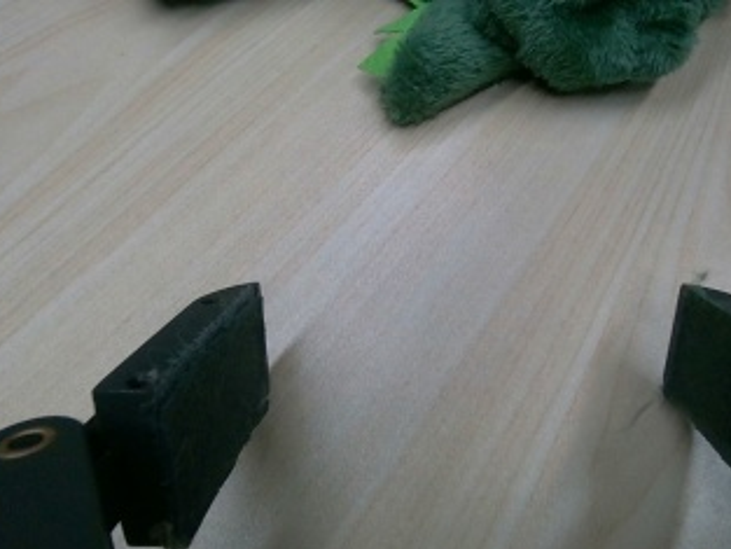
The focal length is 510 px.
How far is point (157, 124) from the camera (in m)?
0.14
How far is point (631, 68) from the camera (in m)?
0.13
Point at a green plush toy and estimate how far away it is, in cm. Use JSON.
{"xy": [589, 43], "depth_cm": 12.8}
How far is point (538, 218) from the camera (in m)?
0.12
